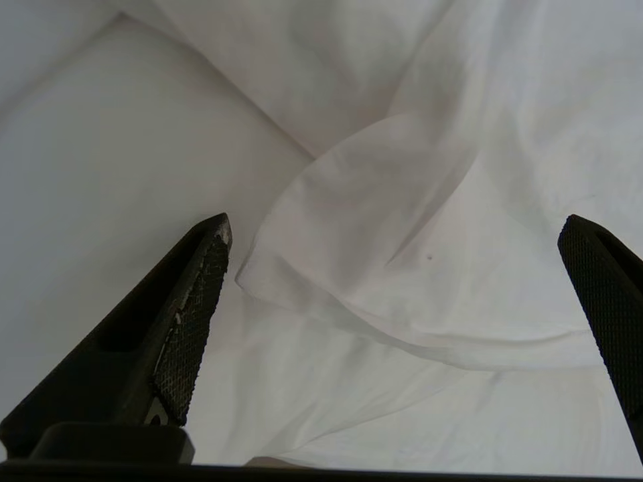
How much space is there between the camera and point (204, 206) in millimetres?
162

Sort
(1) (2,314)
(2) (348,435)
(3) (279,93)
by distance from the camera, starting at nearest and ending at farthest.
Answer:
(1) (2,314) < (3) (279,93) < (2) (348,435)

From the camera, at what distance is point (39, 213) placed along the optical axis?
132 mm

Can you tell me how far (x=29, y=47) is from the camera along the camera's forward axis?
0.12 metres

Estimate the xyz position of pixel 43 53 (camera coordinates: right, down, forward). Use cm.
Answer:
(-7.6, -5.2, 12.7)

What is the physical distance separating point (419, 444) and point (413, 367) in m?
0.06

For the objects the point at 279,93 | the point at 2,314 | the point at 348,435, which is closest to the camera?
the point at 2,314

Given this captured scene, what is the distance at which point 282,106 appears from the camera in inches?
7.10

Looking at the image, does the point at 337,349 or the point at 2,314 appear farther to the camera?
the point at 337,349

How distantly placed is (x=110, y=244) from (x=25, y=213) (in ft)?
0.08

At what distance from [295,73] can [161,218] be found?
0.262 feet

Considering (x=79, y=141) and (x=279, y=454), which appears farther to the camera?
(x=279, y=454)

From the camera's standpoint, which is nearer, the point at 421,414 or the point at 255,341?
the point at 255,341

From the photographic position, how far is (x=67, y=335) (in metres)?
0.15

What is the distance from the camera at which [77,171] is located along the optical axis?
13.6cm

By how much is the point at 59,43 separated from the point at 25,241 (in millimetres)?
57

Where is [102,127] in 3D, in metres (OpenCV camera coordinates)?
(-0.066, -0.034, 0.139)

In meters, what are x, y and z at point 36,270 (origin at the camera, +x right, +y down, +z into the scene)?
(-0.083, 0.009, 0.135)

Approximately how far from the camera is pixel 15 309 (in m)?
0.14

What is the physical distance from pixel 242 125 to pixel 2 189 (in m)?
0.08

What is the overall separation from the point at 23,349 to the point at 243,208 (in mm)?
82

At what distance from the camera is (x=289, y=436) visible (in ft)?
0.69

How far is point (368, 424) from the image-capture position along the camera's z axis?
0.761ft
